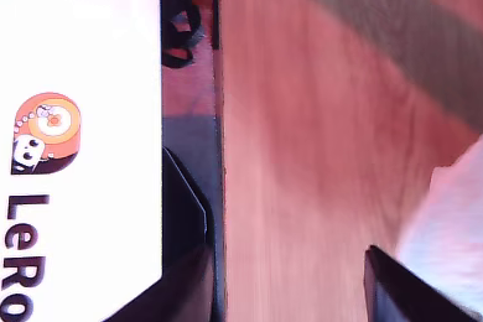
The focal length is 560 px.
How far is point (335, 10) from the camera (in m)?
0.363
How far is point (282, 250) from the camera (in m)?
0.312
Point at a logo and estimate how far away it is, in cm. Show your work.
Pixel: (46, 130)
Opposite edges: (45, 93), (45, 174)
Span in the image = 174 - 93 = 81 px
Real span ~ 4.7 cm
Depth = focal length * real span / span in the image = 560 * 4.7 / 81 = 32.5 cm
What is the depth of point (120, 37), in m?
0.335
